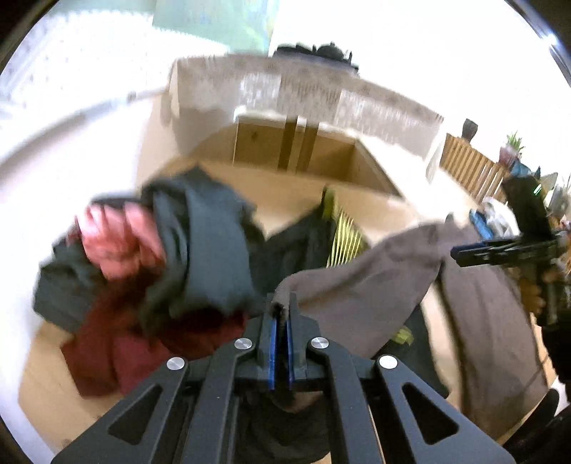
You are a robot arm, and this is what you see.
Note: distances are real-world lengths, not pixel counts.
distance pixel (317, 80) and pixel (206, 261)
42.5 cm
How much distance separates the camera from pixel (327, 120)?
42.9 cm
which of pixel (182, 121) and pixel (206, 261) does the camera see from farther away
pixel (182, 121)
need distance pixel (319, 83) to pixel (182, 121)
37.3 cm
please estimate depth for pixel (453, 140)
95.0 cm
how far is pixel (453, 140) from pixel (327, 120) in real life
113.8 cm
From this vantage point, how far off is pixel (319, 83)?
37.4 cm
